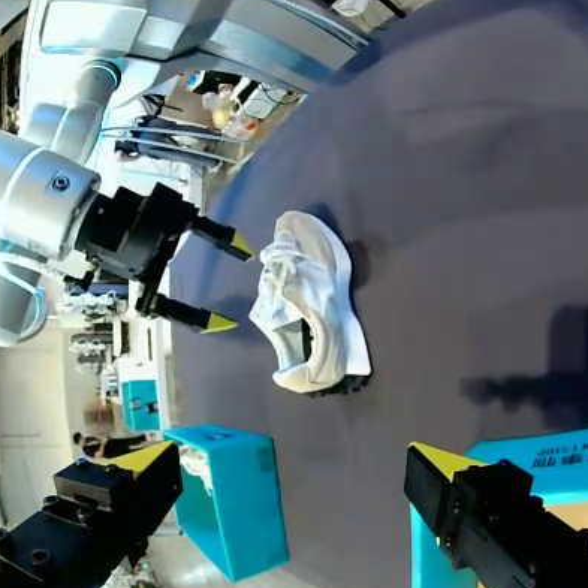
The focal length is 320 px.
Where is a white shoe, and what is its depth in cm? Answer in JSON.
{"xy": [311, 316], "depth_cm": 38.2}
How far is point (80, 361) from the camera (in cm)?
627.8
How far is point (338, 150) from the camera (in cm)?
45.6
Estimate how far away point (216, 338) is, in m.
0.815
